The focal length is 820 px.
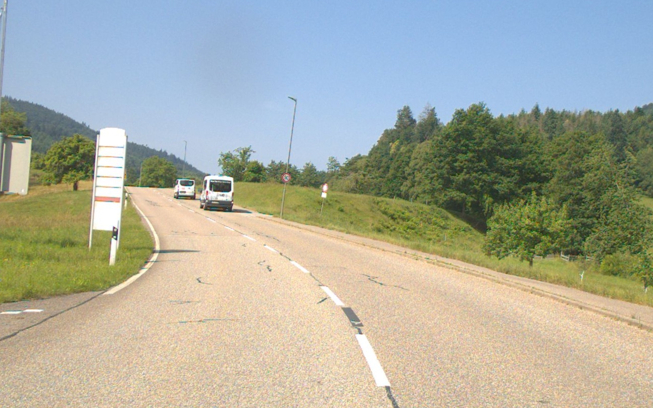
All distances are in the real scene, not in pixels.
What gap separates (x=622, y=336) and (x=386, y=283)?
7199 mm

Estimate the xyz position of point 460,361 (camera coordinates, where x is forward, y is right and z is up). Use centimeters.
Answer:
(852, 141, -158)

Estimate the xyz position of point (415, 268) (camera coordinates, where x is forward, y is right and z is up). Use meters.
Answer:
(20.89, 2.29, -1.58)

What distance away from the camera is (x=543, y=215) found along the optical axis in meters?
48.7

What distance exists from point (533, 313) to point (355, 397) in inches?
249

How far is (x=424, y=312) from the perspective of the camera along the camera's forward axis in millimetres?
12558

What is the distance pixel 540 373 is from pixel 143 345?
14.6ft

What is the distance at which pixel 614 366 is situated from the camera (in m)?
8.36

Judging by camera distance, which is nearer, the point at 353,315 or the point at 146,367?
the point at 146,367

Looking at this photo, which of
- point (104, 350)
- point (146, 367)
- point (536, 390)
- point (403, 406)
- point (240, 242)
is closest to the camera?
point (403, 406)

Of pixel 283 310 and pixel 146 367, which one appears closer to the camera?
pixel 146 367

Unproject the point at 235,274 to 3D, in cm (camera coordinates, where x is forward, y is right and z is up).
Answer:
(1857, -206, -152)

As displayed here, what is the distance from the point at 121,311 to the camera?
1244 centimetres

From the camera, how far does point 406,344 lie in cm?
972

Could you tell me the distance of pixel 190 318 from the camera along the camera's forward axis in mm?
11711

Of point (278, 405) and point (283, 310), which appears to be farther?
point (283, 310)

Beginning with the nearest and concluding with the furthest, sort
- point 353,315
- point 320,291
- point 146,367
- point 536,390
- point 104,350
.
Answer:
point 536,390 → point 146,367 → point 104,350 → point 353,315 → point 320,291

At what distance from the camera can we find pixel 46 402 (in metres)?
6.64

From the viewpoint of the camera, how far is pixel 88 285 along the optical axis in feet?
50.1

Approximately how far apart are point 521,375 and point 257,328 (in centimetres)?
408

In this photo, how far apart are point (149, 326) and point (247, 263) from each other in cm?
1057

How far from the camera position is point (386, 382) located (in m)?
7.58

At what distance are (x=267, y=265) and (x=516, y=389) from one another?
1388 cm
